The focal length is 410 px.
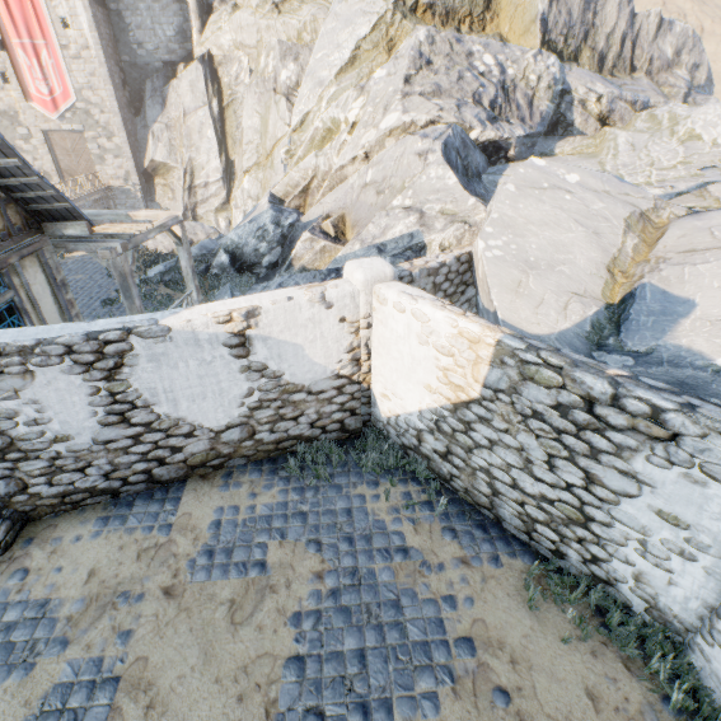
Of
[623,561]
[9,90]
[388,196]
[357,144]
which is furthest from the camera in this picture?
[9,90]

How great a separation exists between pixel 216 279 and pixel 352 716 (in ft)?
44.4

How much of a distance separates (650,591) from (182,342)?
6.68 meters

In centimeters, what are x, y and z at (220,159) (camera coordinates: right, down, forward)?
(-1037, -1493, 3044)

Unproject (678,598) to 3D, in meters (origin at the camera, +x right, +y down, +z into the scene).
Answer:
(3.51, 2.63, 4.45)

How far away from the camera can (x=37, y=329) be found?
17.3ft

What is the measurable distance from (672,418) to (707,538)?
4.27ft

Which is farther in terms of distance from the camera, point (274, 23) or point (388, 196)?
point (274, 23)

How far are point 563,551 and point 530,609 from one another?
893 millimetres

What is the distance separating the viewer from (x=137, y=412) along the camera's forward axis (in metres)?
6.05

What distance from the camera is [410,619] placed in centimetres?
500

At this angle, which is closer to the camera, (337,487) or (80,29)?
(337,487)

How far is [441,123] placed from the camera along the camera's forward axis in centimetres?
1319

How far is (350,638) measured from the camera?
190 inches

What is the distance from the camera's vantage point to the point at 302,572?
5536 millimetres

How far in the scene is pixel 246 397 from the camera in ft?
21.6

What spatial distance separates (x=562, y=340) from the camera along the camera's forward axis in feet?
18.6

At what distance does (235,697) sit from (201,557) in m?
1.86

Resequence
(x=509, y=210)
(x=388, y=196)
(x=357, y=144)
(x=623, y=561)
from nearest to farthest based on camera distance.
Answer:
(x=623, y=561)
(x=509, y=210)
(x=388, y=196)
(x=357, y=144)

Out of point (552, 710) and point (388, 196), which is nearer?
point (552, 710)

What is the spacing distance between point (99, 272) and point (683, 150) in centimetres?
1969

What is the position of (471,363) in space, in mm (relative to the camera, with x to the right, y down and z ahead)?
(1481, 33, 5430)

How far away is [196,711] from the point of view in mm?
4266
